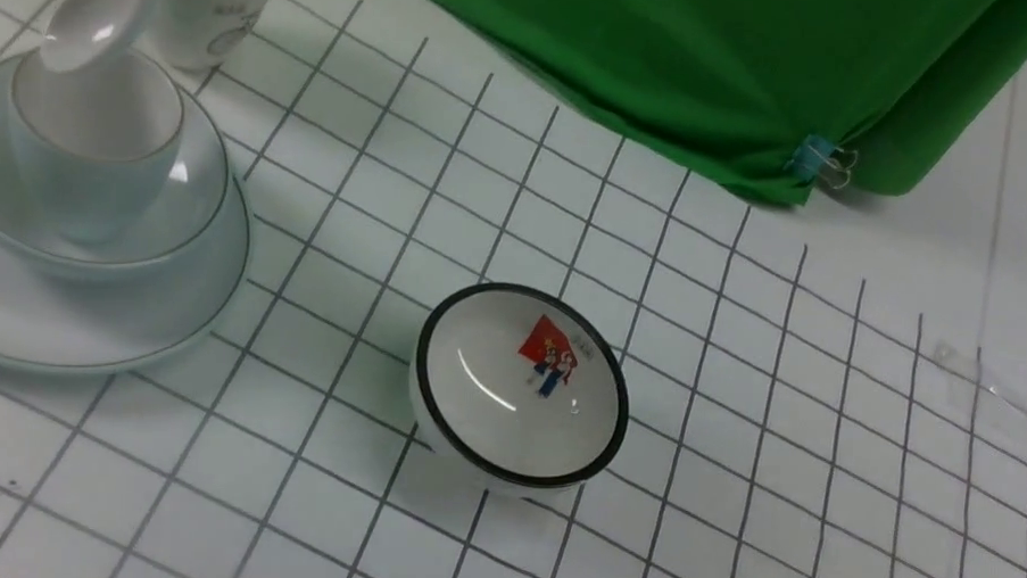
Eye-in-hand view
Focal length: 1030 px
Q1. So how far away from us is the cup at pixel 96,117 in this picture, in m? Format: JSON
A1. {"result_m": 0.452}

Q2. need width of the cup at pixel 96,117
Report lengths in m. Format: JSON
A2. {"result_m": 0.070}

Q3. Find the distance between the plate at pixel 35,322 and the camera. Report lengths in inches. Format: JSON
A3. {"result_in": 18.9}

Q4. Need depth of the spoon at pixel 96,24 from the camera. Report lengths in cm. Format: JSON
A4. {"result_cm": 44.1}

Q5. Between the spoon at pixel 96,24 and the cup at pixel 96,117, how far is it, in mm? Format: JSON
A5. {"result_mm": 38}

